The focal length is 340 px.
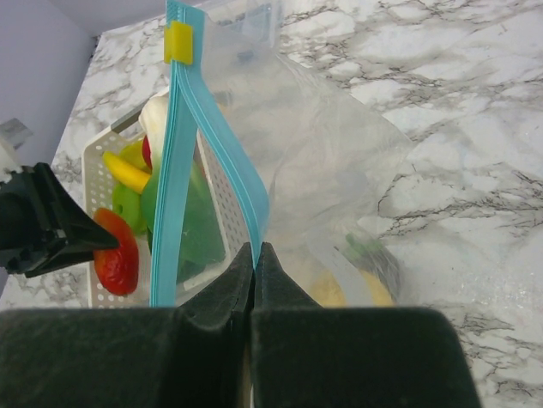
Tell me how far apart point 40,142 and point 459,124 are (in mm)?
806

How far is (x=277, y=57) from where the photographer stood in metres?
0.524

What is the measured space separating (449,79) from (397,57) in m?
0.076

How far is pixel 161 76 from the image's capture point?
639mm

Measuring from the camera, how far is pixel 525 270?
0.313m

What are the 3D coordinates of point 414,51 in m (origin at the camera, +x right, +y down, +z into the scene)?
(0.186, -0.198, 0.434)

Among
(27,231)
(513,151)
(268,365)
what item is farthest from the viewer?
(513,151)

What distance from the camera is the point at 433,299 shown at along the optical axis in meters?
0.337

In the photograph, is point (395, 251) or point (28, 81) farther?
point (28, 81)

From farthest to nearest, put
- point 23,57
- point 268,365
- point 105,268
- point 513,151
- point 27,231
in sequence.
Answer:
point 23,57
point 105,268
point 513,151
point 27,231
point 268,365

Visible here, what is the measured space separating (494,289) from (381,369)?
0.360 metres

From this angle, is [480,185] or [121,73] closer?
[480,185]

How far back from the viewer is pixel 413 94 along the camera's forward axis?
0.415 meters

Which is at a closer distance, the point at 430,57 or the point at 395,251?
the point at 395,251

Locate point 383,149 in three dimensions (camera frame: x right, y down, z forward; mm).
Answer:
(136, -66, 408)

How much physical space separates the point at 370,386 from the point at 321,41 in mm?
545

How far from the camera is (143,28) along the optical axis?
2.369ft

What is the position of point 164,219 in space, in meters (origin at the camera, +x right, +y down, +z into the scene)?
(-0.050, 0.007, 0.158)

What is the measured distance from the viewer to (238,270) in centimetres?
10.9

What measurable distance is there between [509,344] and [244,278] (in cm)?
31.8

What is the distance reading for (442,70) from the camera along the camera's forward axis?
41.0cm

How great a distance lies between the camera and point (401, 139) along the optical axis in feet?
1.323

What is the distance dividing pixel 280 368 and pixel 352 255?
14.22 inches
